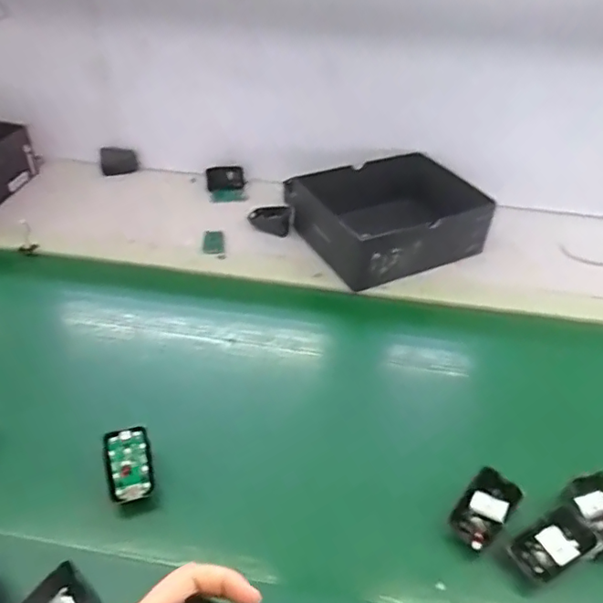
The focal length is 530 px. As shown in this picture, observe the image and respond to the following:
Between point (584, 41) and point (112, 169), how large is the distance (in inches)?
32.72

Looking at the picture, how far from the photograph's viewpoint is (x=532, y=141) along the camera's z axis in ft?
3.055

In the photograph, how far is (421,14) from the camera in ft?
3.680

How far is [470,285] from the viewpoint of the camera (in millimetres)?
755

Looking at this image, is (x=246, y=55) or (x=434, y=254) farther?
(x=246, y=55)

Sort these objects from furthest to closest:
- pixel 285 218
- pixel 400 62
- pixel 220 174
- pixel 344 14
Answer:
pixel 400 62 > pixel 344 14 > pixel 220 174 > pixel 285 218

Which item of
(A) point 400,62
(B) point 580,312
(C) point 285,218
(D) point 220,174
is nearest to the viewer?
(B) point 580,312

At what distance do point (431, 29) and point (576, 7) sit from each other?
14.58 inches

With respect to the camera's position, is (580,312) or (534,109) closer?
(580,312)

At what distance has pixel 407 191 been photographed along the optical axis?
0.891 meters

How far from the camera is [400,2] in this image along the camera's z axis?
108.7 centimetres

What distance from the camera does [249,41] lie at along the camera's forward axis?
101.3 centimetres

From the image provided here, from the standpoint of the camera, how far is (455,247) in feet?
2.536

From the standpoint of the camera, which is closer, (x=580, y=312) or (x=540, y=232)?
(x=580, y=312)

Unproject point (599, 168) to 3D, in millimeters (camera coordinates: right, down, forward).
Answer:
(518, -231, 930)

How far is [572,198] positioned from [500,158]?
150mm

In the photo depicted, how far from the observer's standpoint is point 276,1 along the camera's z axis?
968mm

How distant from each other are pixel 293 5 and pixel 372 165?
37.6 centimetres

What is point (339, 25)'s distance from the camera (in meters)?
1.077

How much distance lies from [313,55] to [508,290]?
66.9cm

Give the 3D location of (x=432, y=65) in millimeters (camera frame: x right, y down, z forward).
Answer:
(299, -539, 1220)

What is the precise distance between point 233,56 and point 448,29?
0.478m

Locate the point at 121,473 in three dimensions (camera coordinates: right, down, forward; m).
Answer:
(-0.170, 0.163, 0.499)
